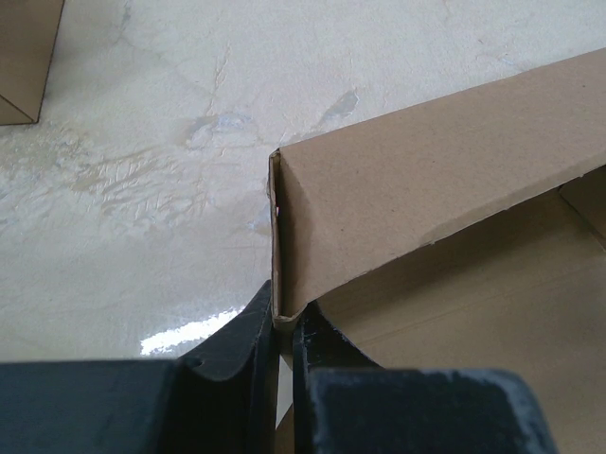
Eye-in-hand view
The distance between the lens and pixel (x=257, y=100) is 0.255 m.
The distance between the lens and pixel (x=64, y=323) is 0.220 m.
The distance between the lens and pixel (x=63, y=288) is 0.226 m.
The distance between the lens and pixel (x=341, y=97) is 0.251 m.
The distance between the lens and pixel (x=367, y=85) is 0.252 m.
The distance between the lens and pixel (x=40, y=159) is 0.253 m.
